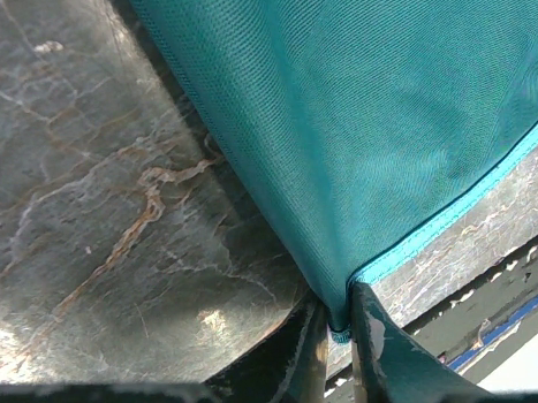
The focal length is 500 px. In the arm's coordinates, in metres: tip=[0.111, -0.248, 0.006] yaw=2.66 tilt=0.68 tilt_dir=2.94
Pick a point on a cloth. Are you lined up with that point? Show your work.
Cloth: pixel (383, 71)
Going straight down, the gripper lands at: (328, 287)
Offset right in the image ≈ 0.014 m
Offset up in the image ≈ 0.065 m
Image right, in the arm's axes = (cos(yaw), sin(yaw)) = (cos(2.66), sin(2.66)) = (-0.886, 0.463)
Image up, in the arm's axes = (-sin(yaw), cos(yaw)) = (-0.463, -0.886)
Move = offset right * image right + offset up * image up = 0.014 * (-0.886, 0.463) + 0.065 * (-0.463, -0.886) = (-0.042, -0.051) m
Target = tip + move = (0.111, -0.248) + (-0.042, -0.051) = (0.069, -0.299) m
Length of the move = sqrt((-0.042)^2 + (-0.051)^2) = 0.066 m
Lined up (within 0.02 m)? 0.066 >= 0.02, so no
